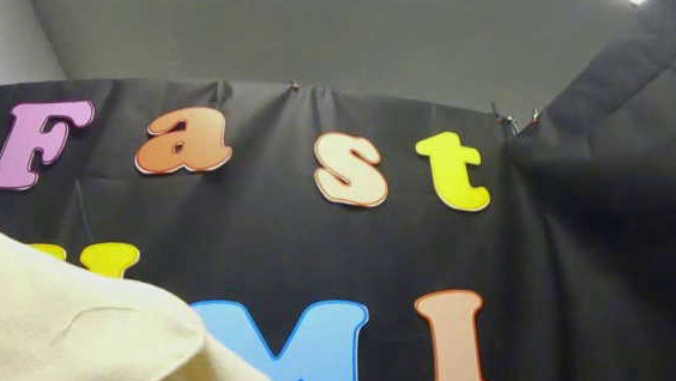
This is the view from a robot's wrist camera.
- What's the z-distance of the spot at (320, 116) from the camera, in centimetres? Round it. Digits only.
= 99
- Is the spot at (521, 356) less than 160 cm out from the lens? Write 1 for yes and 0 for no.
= 1
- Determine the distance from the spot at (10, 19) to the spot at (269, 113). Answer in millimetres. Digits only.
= 1756
